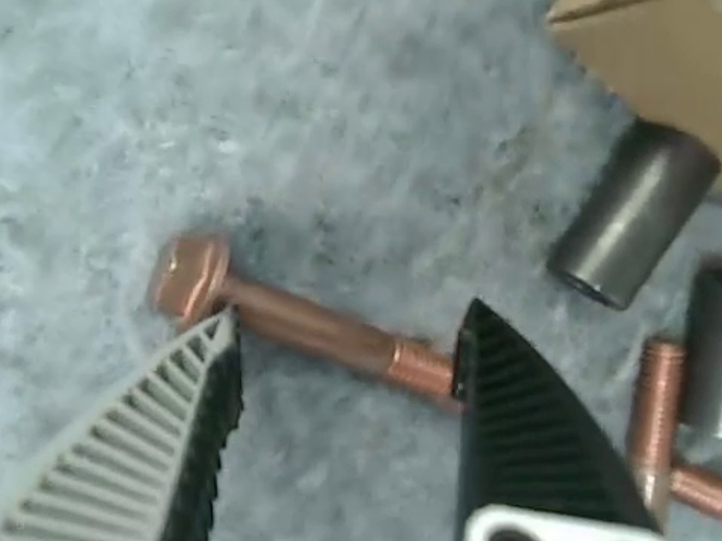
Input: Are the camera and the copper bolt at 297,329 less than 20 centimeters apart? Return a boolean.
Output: True
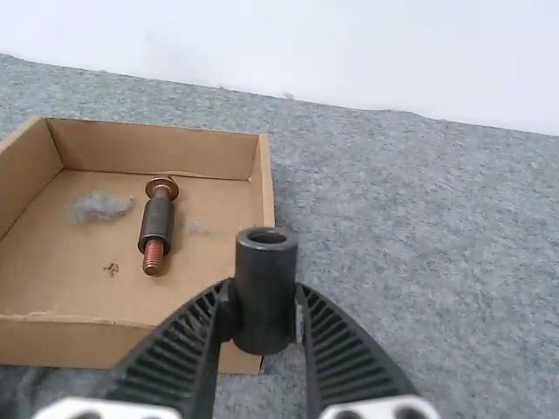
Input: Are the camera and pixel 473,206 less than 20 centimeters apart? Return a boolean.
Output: False
